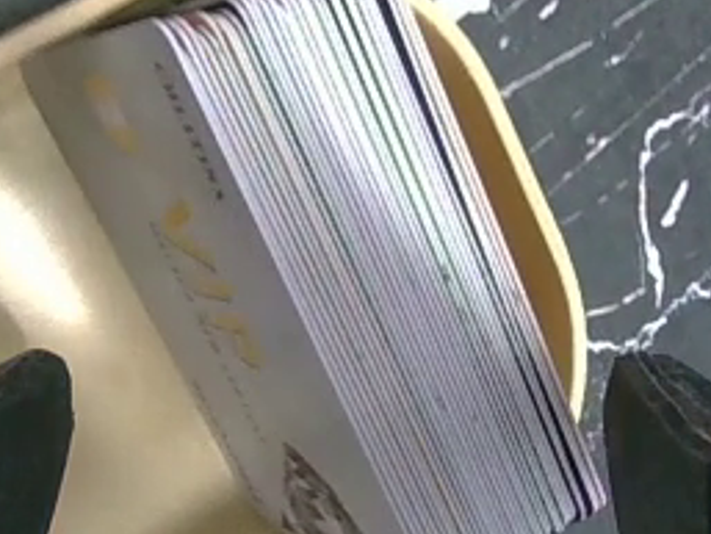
Report the depth value at the point at x=242, y=524. Tell me briefly. 7.5 in.
how far the point at x=242, y=524 from the point at x=632, y=347
Answer in a sentence. It comes to 3.6 in.
what depth is the point at x=189, y=70 at
Answer in a sentence. The point at x=189, y=70 sits about 4.8 in away.
Along the viewing direction, how far away is the point at x=568, y=98? Answer in a sentence. The depth is 8.4 in.
camera to the point at x=20, y=120 distance pls
Tell me briefly. About 6.5 in from the camera.
In terms of depth, which comes first from the camera: the point at x=73, y=156 or the point at x=410, y=374? Tell me briefly. Looks like the point at x=410, y=374.
distance the point at x=20, y=120 and the point at x=189, y=70
Tell me briefly. Estimated: 2.2 in.
